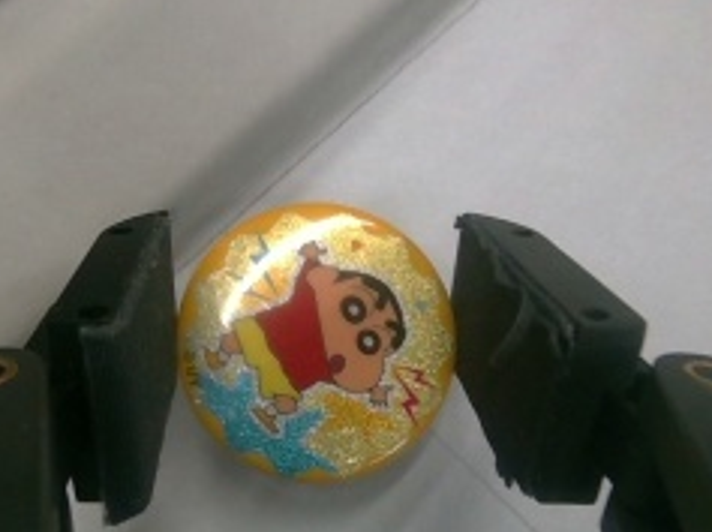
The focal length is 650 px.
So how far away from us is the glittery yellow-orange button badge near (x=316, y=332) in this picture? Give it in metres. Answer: The depth is 0.092 metres.
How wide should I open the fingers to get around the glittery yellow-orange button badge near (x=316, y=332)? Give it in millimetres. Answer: Probably around 39 millimetres.
